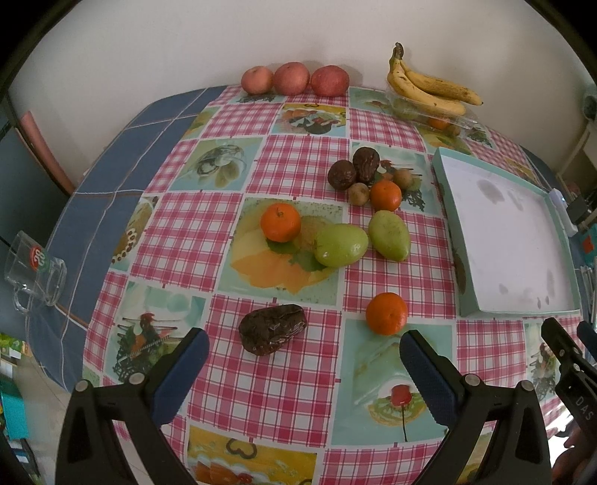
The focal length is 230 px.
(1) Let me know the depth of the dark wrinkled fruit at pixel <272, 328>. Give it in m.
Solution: Roughly 0.166 meters from the viewpoint.
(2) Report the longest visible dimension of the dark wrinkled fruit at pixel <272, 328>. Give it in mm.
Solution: close to 55 millimeters
